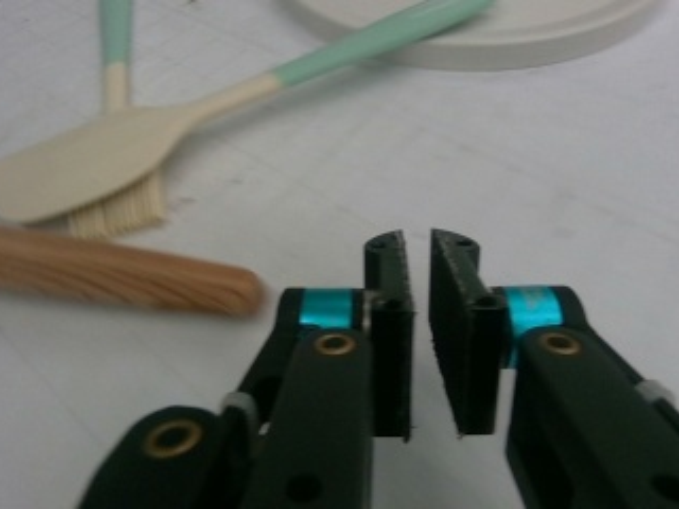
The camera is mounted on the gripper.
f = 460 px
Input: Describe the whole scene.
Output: A black gripper with teal bands reaches over a pale surface. To the left are a brush, a spatula with a green handle and a brown wood-patterned handle. Part of a pale round plate shows at the top.
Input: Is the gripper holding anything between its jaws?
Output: No, the jaws are empty.
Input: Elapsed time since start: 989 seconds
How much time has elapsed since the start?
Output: 989 seconds have elapsed since the start.
Input: What's the z-distance of the spatula near 111,153 from the camera in cm? Use a full sentence.
Output: The picture puts the spatula near 111,153 at a depth of 16.8 cm.
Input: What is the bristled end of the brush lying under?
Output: It is lying under the flat cream head of the spatula.
